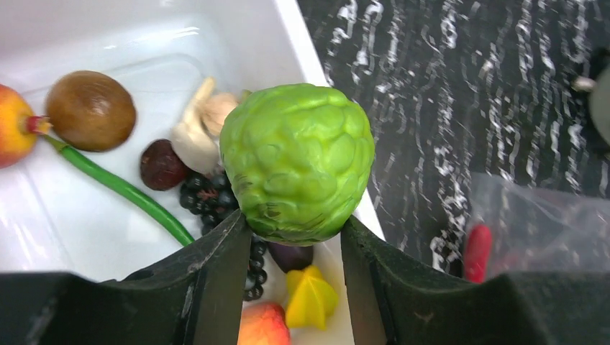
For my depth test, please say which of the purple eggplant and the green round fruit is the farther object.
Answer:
purple eggplant
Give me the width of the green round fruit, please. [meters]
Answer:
0.060
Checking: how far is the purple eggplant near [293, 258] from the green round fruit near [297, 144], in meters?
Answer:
0.232
